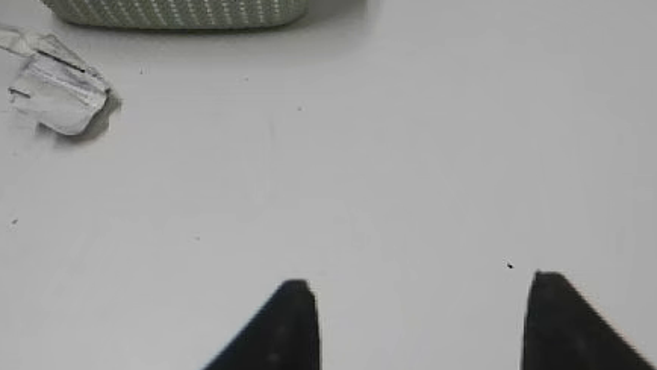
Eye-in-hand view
Side offset from my fingertips to the waste paper at (44,79) in metres?
0.217 m left
Is the waste paper at (44,79) beyond where the jaws end up after a 0.74 m advance along their pointing direction? Answer yes or no.
no
